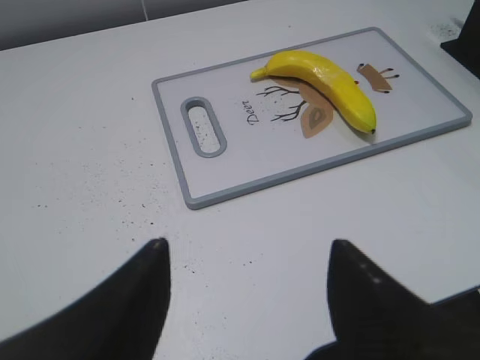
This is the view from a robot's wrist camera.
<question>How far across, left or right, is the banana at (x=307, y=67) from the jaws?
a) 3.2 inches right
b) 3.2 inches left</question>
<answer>a</answer>
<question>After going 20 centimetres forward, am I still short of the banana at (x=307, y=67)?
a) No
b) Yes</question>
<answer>b</answer>
